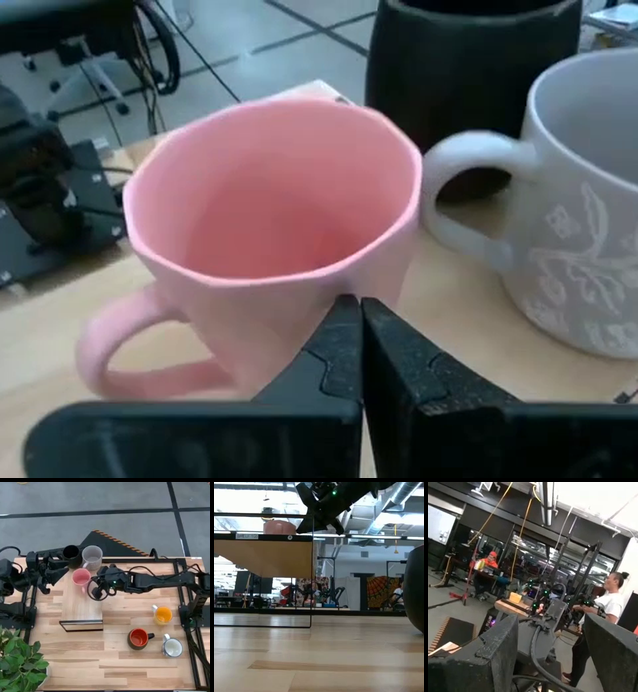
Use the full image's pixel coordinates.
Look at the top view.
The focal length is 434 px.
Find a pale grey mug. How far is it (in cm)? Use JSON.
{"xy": [611, 212], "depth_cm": 13.4}
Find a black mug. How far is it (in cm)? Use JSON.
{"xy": [473, 47], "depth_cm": 18.7}
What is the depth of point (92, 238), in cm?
43.3
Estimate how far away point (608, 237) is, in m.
0.140
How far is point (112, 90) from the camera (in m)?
2.165
